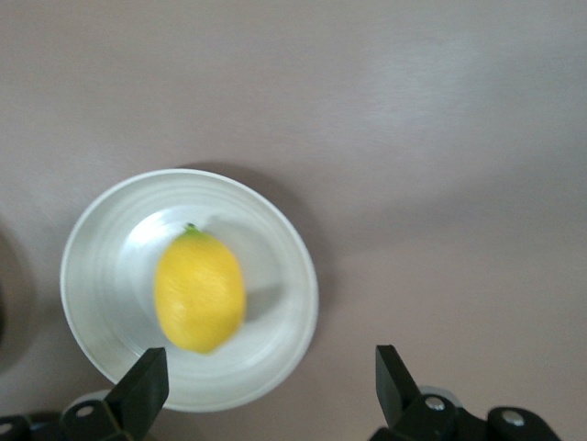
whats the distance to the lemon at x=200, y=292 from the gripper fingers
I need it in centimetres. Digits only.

8.8

